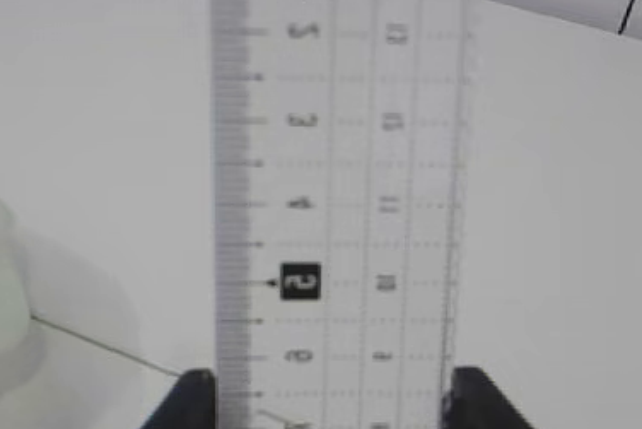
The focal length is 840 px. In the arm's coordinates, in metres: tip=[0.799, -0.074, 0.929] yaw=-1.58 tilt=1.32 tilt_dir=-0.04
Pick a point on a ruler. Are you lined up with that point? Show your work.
Ruler: pixel (340, 182)
Where the gripper would land, going straight down: (326, 393)
Gap right in the picture ≈ -0.003 m
Gap up in the picture ≈ 0.007 m
Picture right, in the arm's axes = (cos(yaw), sin(yaw)) = (cos(-1.58), sin(-1.58)) = (-0.009, -1.000)
Picture up, in the arm's axes = (-sin(yaw), cos(yaw)) = (1.000, -0.009)
Move = gap right × picture right + gap up × picture up = -0.003 × (-0.009, -1.000) + 0.007 × (1.000, -0.009) = (0.007, 0.003) m
New position = tip + move = (0.799, -0.074) + (0.007, 0.003) = (0.806, -0.071) m
Length of the move = √(0.007² + 0.003²) = 0.008 m
Lined up (within 0.02 m)? 0.008 < 0.02, so yes
